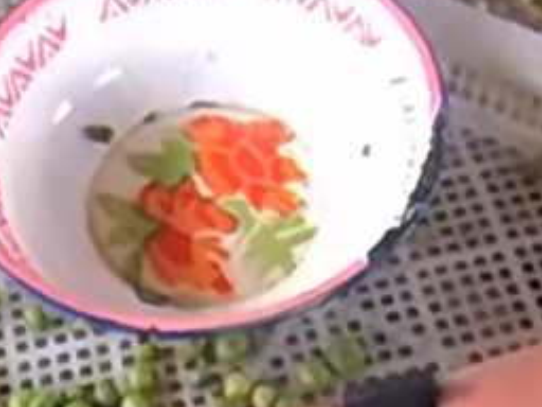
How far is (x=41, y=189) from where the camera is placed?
1.756 feet

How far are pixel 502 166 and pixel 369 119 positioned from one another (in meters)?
0.059

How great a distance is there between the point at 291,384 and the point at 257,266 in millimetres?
57

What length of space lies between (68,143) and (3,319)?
0.082 m

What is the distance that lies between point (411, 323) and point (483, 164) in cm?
7.8

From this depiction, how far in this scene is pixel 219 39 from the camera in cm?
57.6

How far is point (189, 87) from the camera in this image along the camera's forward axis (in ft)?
1.902

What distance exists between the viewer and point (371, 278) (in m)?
0.530

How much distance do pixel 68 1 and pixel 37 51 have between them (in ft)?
0.085

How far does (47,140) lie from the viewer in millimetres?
550

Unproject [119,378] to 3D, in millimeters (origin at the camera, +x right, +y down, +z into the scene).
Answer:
(-59, 68, 508)

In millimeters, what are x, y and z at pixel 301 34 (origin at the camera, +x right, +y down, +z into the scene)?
(14, -74, 569)

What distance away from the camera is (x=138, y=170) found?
0.559 m

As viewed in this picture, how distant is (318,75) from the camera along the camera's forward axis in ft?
1.850

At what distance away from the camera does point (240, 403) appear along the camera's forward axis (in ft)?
1.624

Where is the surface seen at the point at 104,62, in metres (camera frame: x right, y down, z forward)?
(-0.073, -0.062, 0.565)

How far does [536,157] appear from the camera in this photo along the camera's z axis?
54.4 cm
